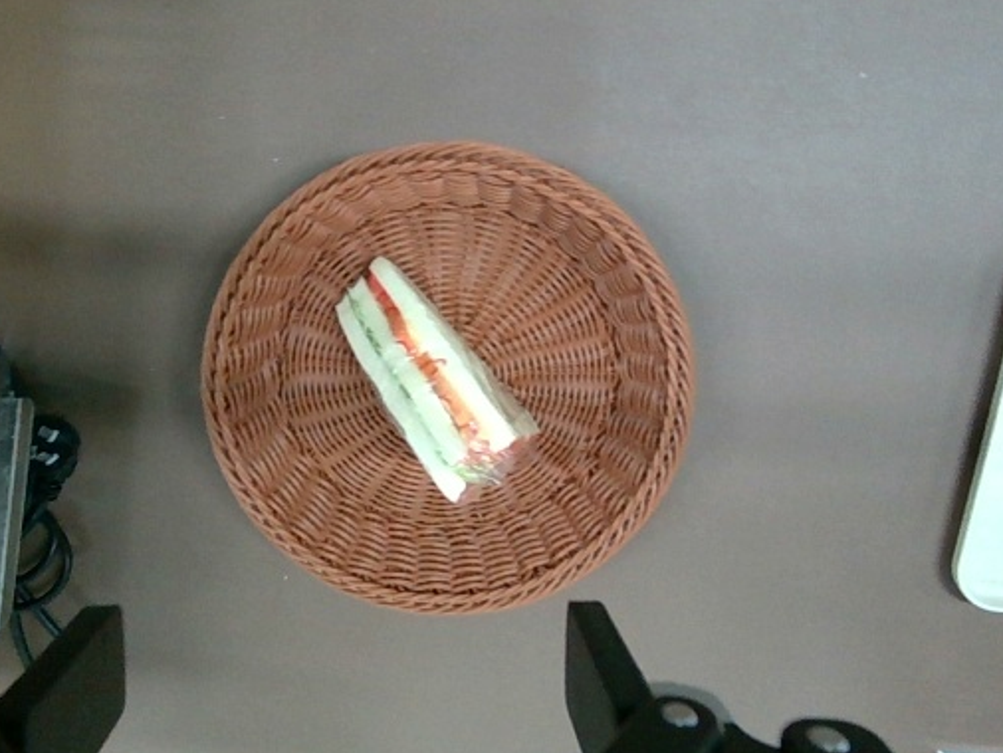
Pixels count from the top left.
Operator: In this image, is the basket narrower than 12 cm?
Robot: No
